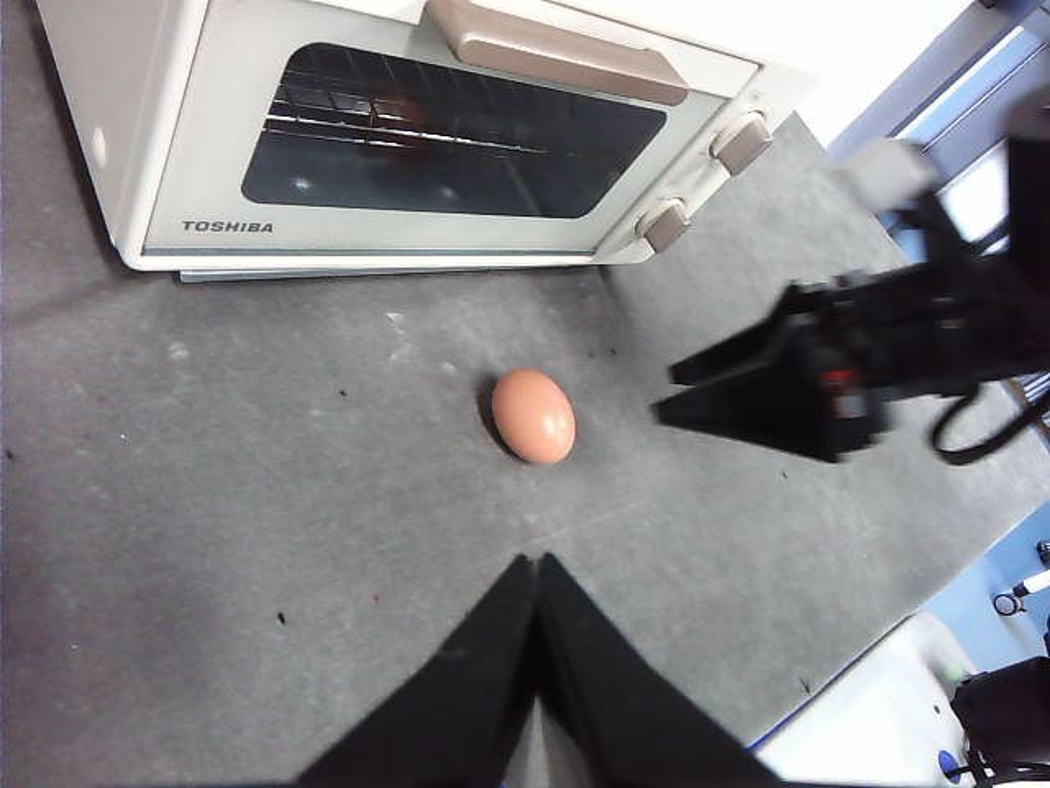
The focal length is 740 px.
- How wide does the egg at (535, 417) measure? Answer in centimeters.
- 4.9 cm
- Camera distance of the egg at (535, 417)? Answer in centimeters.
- 42.1 cm
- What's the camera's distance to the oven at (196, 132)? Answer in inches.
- 11.2 in
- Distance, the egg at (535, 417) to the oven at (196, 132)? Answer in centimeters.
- 21.8 cm
